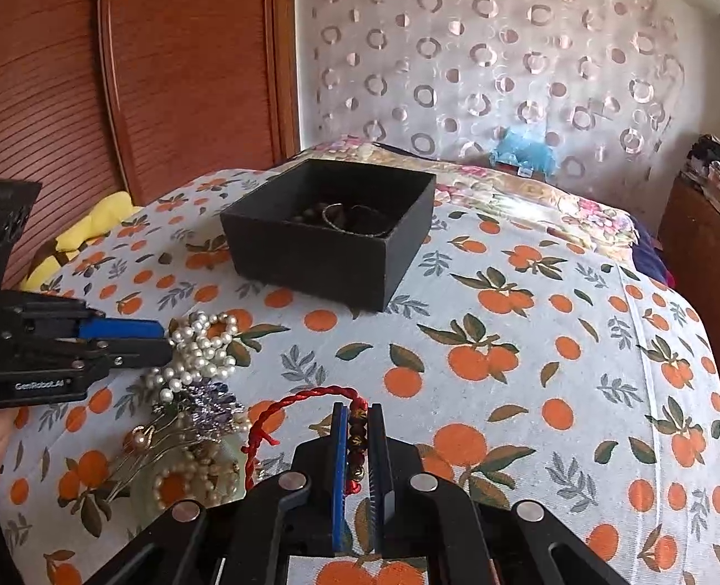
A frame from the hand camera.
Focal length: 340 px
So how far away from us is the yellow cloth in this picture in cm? About 51.0 cm
